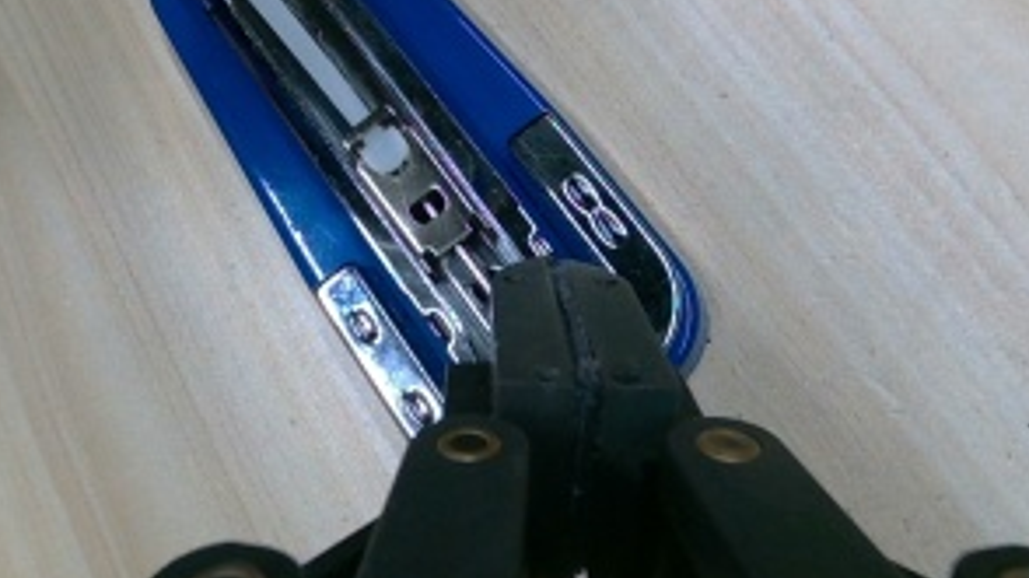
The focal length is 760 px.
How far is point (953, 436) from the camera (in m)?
0.124
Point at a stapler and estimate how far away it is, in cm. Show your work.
Location: (425, 176)
Opposite edges: (253, 183), (478, 30)
Span in pixels = sqrt((478 - 253)^2 + (183 - 30)^2) = 272 px
Real span: about 5.3 cm
Distance = focal length * real span / span in pixels = 760 * 5.3 / 272 = 14.8 cm
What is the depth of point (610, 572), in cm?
7.5
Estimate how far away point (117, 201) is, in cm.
16.7
